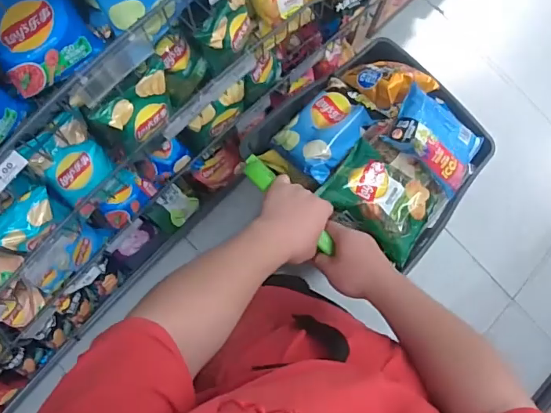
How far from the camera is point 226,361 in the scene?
19.09 inches

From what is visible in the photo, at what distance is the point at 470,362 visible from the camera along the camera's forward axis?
0.44m

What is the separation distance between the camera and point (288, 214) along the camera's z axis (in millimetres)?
574

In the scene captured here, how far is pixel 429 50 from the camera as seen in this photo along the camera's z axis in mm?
1597

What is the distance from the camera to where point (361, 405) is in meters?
0.35
